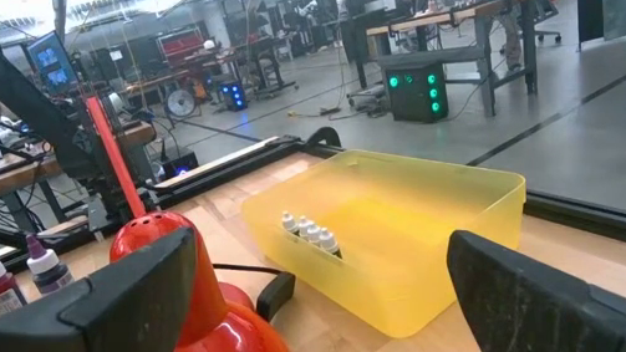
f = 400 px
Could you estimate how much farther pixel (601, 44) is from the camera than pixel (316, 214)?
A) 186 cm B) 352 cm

B

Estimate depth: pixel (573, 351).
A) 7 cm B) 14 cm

A

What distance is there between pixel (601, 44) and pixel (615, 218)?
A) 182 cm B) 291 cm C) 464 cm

C

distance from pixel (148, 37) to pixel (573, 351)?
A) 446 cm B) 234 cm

A

